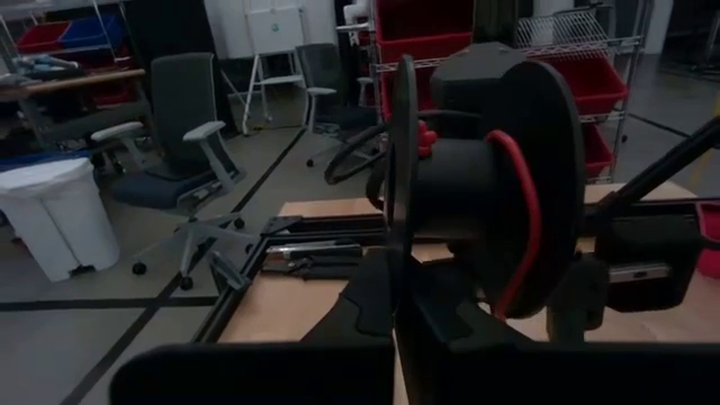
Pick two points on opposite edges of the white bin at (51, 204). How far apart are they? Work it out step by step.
True size ≈ 60.5 cm
Opposite edges: (38, 164), (73, 269)
Size in the image = sqrt((73 - 38)^2 + (269 - 164)^2) = 111 px
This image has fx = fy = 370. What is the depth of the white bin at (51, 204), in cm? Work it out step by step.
Depth = focal length * true size / size in the image = 370 * 60.5 / 111 = 201.7 cm
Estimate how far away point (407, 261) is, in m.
0.087
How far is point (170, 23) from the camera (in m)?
3.920
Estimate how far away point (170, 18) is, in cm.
391.5
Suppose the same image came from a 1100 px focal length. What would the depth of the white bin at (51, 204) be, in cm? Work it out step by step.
Depth = focal length * true size / size in the image = 1100 * 60.5 / 111 = 599.5 cm
